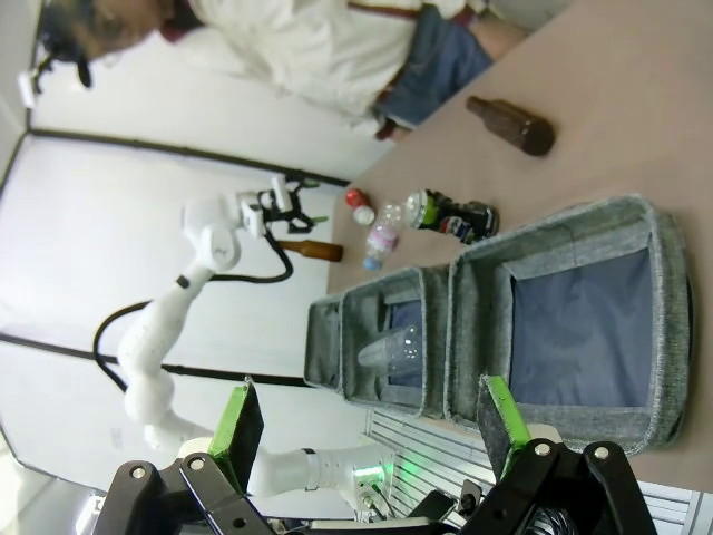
From the camera, how far is point (103,236)?
[A] 72 centimetres
[B] 300 centimetres
[C] 147 centimetres
-> C
How far does the camera sit from point (557,254)?
[A] 44 centimetres
[B] 27 centimetres
-> A
Depth to point (604,343), please.
[A] 36 centimetres
[B] 57 centimetres
-> A
how far away is point (16,329) from the camera in this shot
[A] 121 centimetres
[B] 60 centimetres
[C] 30 centimetres
-> A
How far apart, point to point, are point (16,329) and point (103,236)?
[A] 30 centimetres
[B] 56 centimetres
-> B
Compute the norm of the vector from point (604,343) to point (352,252).
[A] 40 centimetres
[B] 80 centimetres
[C] 20 centimetres
[D] 10 centimetres
-> B
